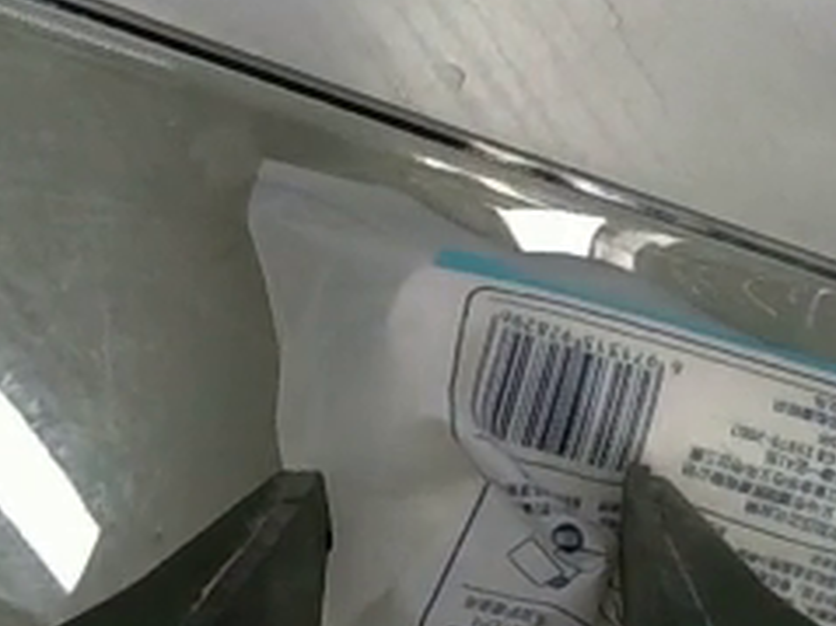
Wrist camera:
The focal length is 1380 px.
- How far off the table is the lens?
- 17.1 cm
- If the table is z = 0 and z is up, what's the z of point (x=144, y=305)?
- 0.0 cm
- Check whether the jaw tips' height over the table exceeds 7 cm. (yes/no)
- no
